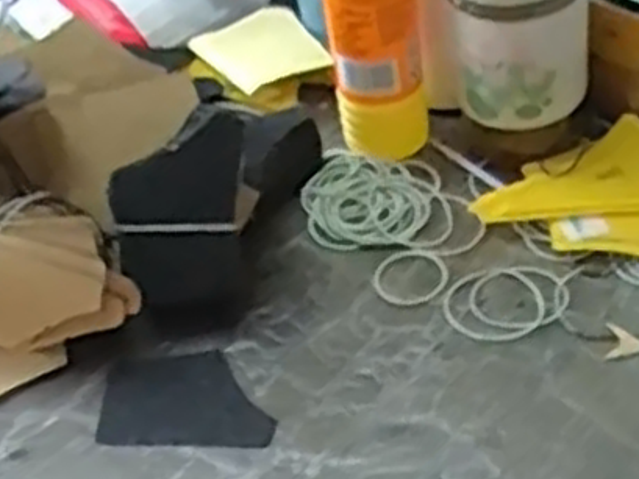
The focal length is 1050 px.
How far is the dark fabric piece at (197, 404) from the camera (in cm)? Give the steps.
Edges: (98, 418), (277, 421)
Actual span ≈ 9.4 cm
Apparent span = √((277 − 98)² + (421 − 418)²) = 179 px
Depth = focal length × actual span / apparent span = 1050 × 9.4 / 179 = 55.1 cm
